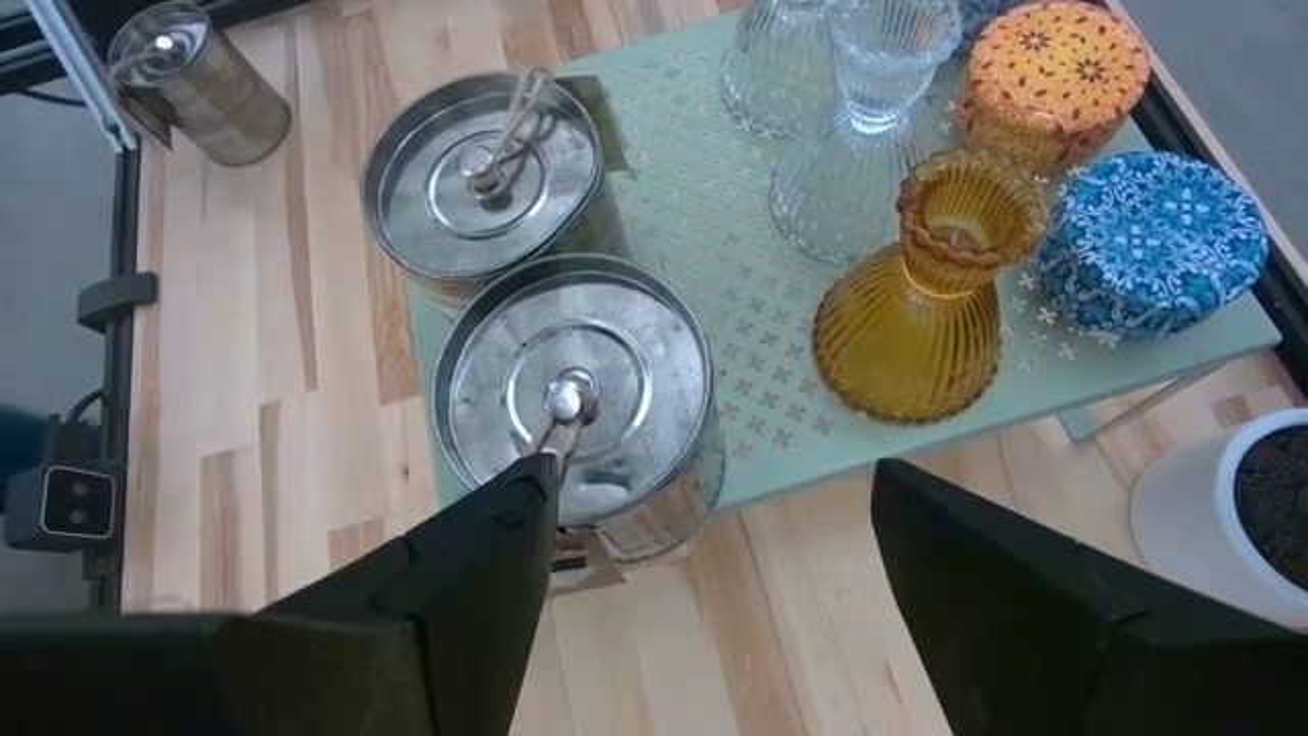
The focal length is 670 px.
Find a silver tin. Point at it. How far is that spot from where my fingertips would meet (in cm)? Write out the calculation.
Where the fingertips would meet: at (718, 483), depth ≈ 10.9 cm
Silver tin: at (456, 236), depth ≈ 20.1 cm
Ahead = object depth - fingertip depth = 20.1 - 10.9 = 9.2 cm
Right of the fingertips ≈ -7.0 cm
Down from the fingertips ≈ -5.9 cm
Total distance = √(ahead² + right² + down²) = √(9.2² + (-7.0)² + (-5.9)²) = 13.0 cm
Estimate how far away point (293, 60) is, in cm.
56.6
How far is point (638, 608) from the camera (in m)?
0.38
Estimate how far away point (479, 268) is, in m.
0.19
